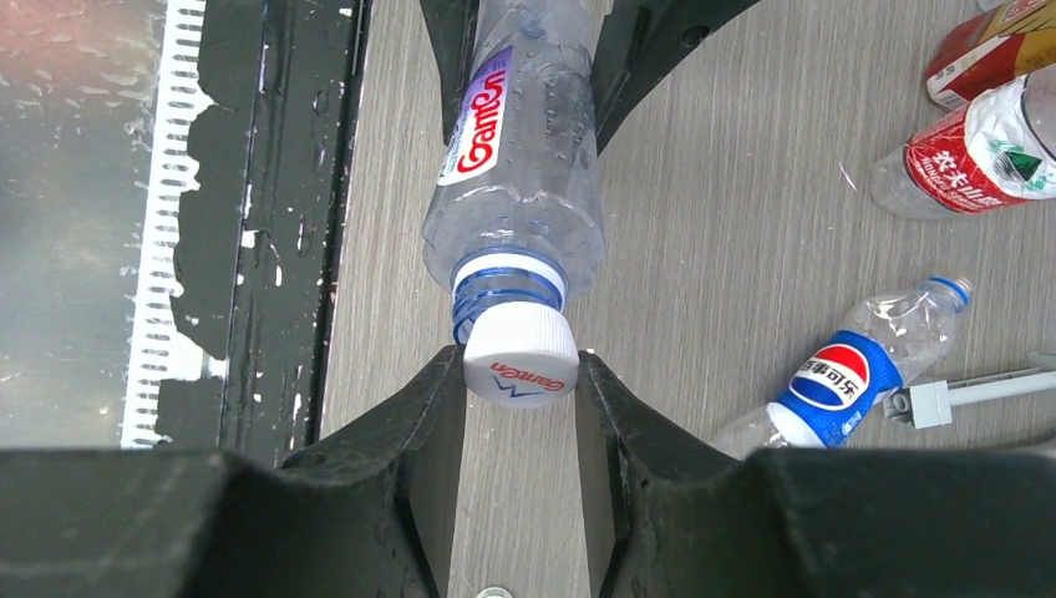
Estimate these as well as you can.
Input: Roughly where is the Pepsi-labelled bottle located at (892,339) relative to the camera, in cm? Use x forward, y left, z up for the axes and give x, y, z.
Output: 37.3, -25.2, -2.7
